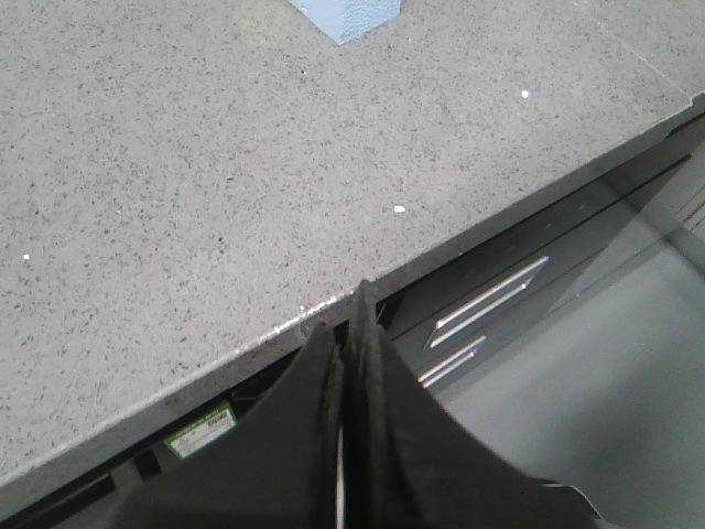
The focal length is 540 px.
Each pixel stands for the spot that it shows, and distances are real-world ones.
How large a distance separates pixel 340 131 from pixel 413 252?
0.322 feet

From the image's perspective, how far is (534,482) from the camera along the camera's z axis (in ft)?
0.202

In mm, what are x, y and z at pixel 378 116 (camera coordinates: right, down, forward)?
(17, -83, 361)

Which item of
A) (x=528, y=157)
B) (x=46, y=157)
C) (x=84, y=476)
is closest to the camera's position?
(x=84, y=476)

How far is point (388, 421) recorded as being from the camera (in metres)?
0.074

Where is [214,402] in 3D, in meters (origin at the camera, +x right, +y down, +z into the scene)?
(-0.078, 0.091, 0.303)

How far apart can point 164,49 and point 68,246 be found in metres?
0.161

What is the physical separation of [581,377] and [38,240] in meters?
0.997

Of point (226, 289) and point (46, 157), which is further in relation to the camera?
point (46, 157)

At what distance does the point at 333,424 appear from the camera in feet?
0.285

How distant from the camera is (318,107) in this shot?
36.0 cm

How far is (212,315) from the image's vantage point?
0.278 m

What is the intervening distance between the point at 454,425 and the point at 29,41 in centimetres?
41.0

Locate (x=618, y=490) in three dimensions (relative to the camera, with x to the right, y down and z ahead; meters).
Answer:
(0.459, 0.434, 0.943)

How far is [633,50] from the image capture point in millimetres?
417

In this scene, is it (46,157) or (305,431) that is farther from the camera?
(46,157)

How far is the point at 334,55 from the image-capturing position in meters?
0.387

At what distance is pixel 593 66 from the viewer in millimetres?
403

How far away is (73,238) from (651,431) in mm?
1052

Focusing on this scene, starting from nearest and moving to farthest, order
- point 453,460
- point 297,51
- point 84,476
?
point 453,460 < point 84,476 < point 297,51

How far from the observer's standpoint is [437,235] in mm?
315

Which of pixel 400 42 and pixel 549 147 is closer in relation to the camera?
pixel 549 147

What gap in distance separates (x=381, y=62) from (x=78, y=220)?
225 mm
